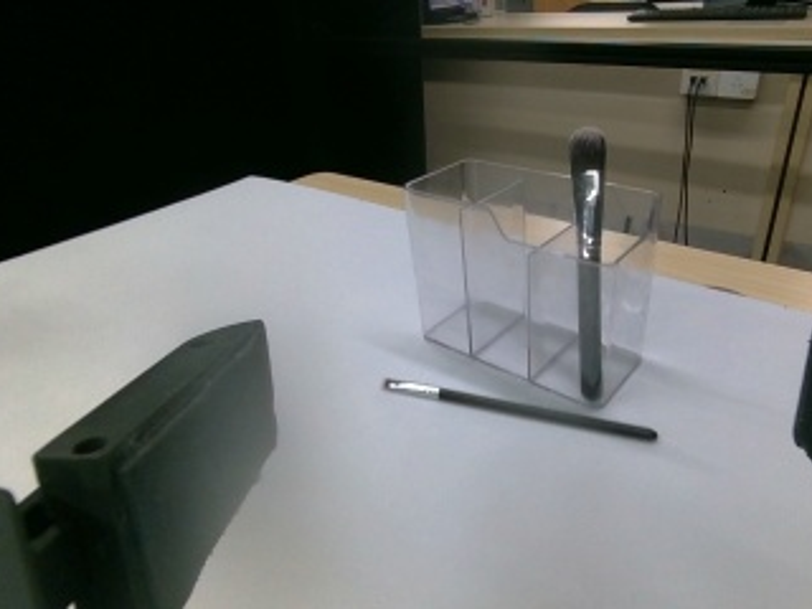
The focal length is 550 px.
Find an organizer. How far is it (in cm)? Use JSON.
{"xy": [513, 196], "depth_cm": 31.5}
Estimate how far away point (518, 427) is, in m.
0.280
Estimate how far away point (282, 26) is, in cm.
133.5
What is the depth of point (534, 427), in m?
0.279
